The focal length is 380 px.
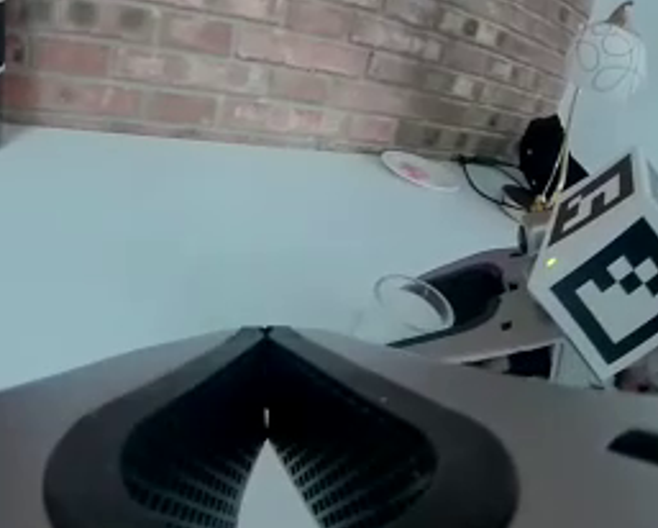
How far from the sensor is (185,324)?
30.3 cm

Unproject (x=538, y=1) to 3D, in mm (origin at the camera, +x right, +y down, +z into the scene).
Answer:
(498, -545, 697)

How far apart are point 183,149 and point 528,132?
746mm

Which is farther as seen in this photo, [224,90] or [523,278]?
[224,90]

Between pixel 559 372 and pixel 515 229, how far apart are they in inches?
19.57

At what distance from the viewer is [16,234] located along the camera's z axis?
0.291 metres

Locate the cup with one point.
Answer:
(418, 308)

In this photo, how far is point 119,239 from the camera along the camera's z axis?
0.343m

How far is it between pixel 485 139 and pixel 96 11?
854 mm

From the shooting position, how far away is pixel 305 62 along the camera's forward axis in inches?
22.01

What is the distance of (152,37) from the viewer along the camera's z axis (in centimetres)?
42.9

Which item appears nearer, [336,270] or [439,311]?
[439,311]

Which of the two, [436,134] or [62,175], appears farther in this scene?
[436,134]

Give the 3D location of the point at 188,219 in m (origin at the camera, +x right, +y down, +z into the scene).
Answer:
(-0.153, -0.045, 0.406)

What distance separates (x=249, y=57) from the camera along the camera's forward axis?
1.684 feet

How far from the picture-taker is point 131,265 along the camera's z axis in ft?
1.067

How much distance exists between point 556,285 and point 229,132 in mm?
534

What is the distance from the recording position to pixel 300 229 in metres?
0.463
